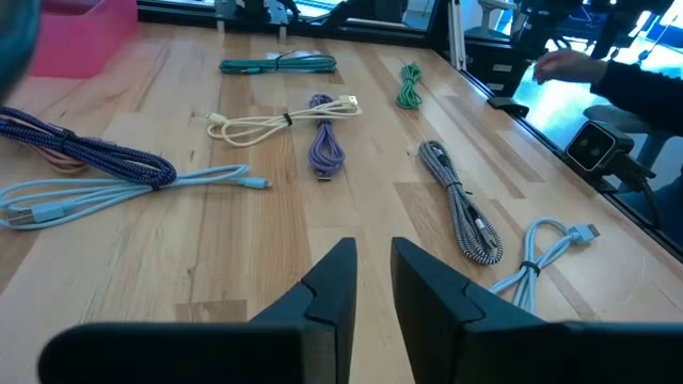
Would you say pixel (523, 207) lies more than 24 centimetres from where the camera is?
yes

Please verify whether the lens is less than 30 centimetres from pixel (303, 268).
yes

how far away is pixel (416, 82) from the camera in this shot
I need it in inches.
21.4 inches

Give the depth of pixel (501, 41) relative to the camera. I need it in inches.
29.2 inches

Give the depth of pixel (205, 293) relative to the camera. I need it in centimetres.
21.0 centimetres

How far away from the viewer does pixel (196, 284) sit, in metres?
0.215 metres

